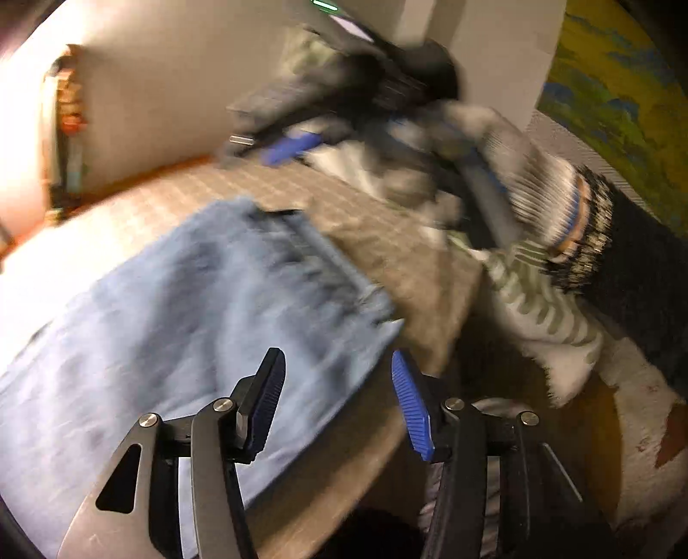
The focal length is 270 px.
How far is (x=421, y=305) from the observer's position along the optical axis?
315 millimetres

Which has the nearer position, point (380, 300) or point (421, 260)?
point (380, 300)

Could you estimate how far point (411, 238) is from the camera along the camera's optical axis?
0.429 m

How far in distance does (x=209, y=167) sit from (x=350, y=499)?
575 millimetres

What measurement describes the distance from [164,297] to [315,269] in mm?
153

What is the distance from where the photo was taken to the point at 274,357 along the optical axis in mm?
109

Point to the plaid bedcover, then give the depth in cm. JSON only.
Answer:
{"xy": [387, 245], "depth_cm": 39.4}

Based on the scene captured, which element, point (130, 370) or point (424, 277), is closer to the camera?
point (130, 370)

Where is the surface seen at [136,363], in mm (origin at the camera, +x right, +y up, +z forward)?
(-168, -66, 164)

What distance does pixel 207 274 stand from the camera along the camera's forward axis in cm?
23.4

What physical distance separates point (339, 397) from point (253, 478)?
9.1cm

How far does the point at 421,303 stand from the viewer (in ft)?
1.042

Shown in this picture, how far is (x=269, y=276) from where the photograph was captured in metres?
0.240

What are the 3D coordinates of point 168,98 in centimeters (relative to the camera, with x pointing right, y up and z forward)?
(-35.2, 38.4, 35.2)

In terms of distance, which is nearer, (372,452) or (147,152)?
(372,452)

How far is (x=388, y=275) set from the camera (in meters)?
0.341

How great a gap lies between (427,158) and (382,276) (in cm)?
20.4

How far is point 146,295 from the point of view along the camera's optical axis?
20.3 cm
